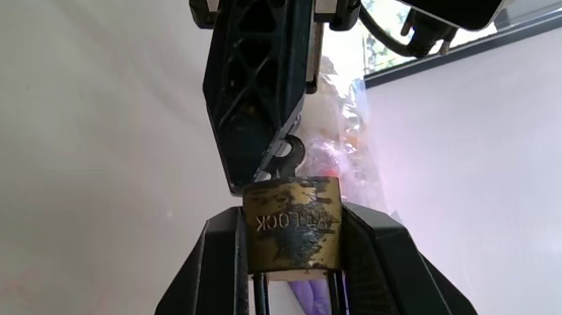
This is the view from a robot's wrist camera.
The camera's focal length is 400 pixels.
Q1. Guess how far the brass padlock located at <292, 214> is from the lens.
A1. 90 millimeters

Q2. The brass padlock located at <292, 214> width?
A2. 22 millimeters

